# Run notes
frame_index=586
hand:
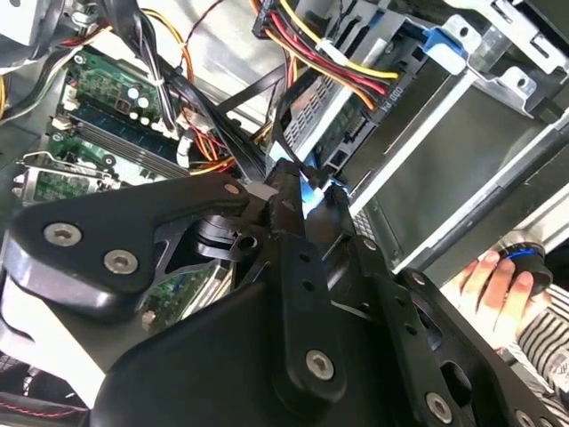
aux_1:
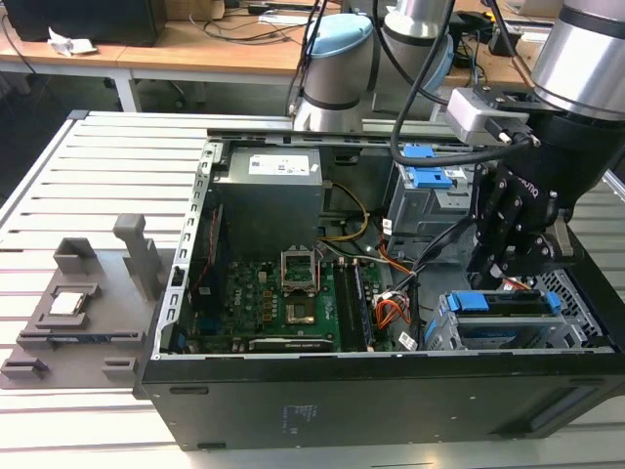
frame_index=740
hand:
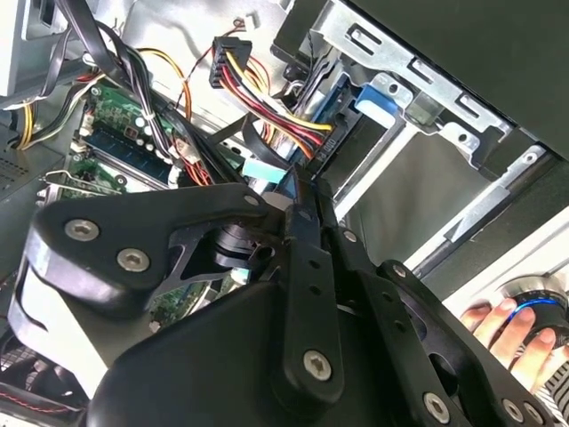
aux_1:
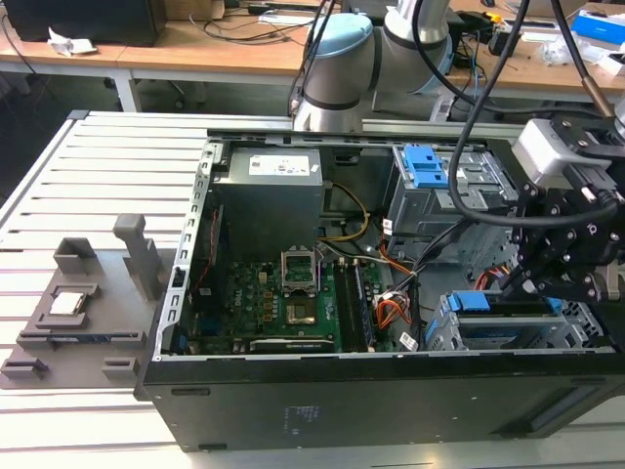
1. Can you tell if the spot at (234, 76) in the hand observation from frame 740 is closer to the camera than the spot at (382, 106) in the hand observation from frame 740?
No
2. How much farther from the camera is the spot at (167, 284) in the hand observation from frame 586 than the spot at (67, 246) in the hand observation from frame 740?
33.8 cm
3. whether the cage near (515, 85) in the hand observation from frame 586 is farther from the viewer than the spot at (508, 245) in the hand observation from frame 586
No
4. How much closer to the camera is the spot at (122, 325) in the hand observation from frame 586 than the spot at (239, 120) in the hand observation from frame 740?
20.2 cm
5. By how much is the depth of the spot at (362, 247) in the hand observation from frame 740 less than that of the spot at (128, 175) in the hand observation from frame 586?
19.7 cm
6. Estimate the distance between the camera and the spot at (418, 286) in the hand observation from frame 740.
About 11.3 cm
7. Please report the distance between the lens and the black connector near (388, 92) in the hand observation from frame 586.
About 14.1 cm
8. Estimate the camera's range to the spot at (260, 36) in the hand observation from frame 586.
About 15.6 cm
